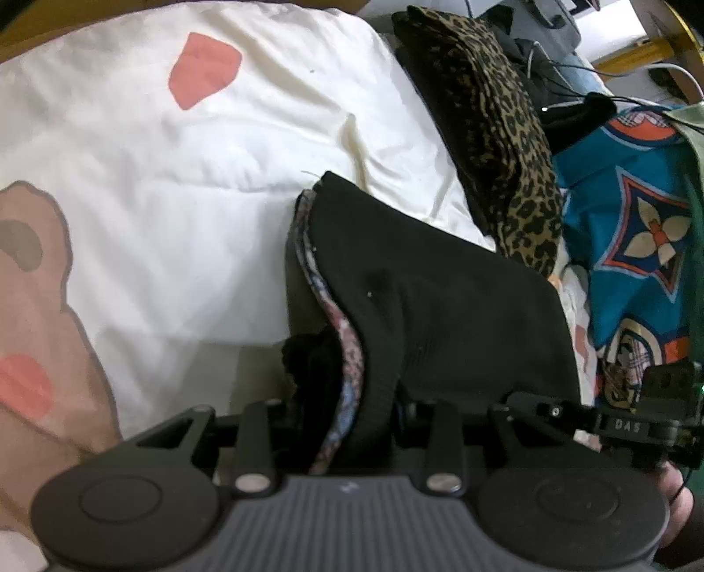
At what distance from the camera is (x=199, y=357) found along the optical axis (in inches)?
5.43

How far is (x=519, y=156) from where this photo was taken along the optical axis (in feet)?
0.79

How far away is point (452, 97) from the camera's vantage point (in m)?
0.25

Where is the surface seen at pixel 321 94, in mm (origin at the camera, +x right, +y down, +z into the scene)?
(-20, -154, 197)

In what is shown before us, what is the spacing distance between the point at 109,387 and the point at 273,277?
0.10m

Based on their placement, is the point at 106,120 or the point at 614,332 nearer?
the point at 106,120

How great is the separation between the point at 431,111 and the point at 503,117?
70 mm

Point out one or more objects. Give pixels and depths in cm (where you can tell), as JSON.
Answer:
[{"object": "cream printed bedsheet", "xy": [176, 185], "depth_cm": 14.2}, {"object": "blue patterned cloth", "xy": [634, 211]}, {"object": "black ribbed garment", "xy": [445, 308]}, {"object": "folded leopard-print garment", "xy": [497, 132], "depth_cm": 23.7}]

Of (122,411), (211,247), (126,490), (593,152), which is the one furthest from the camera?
(593,152)

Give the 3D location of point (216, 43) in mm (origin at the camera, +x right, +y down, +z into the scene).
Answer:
(-97, -191, 161)

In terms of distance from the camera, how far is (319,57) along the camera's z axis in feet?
0.66

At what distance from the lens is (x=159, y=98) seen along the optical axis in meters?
0.14

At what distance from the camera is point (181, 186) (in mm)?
144

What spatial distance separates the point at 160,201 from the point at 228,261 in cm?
4.9

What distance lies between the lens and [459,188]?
0.26 metres

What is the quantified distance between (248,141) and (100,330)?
0.437 ft

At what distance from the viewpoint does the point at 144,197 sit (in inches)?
5.21

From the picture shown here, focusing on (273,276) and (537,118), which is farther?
(537,118)
